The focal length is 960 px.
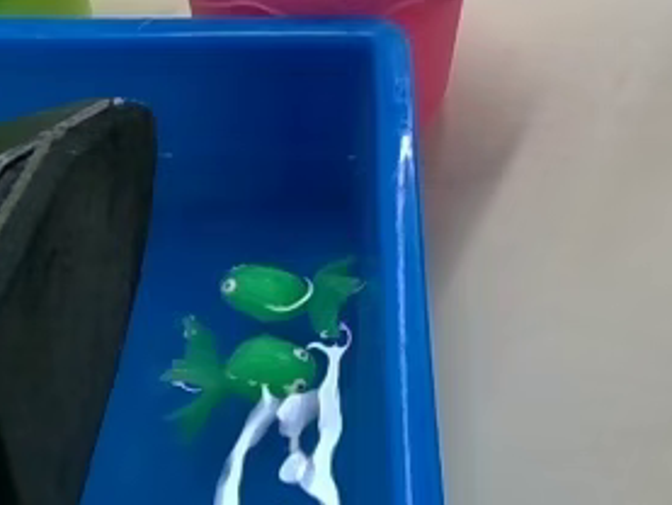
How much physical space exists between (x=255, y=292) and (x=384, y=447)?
0.093m

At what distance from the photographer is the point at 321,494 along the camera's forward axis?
256 mm

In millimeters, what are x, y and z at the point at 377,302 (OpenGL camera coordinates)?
(10, -12, -233)

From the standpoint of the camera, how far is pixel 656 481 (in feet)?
0.875

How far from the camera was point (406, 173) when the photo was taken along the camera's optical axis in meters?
0.245

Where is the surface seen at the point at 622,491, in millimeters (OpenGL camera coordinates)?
(79, -65, -264)

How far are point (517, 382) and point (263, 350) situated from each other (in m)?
0.075

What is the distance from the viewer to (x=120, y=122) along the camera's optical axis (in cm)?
8.9

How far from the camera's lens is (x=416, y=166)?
0.248 metres

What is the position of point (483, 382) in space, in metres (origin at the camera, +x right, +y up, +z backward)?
(0.043, -0.038, -0.282)

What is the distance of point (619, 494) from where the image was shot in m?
0.263

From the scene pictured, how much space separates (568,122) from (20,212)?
0.330m

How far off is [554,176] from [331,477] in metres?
0.153

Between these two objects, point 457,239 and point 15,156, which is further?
point 457,239

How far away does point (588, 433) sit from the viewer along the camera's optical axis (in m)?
0.275

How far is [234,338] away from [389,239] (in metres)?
0.073

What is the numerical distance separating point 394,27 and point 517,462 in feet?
0.426

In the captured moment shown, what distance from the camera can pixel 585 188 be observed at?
34.8cm

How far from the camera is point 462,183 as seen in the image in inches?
13.81
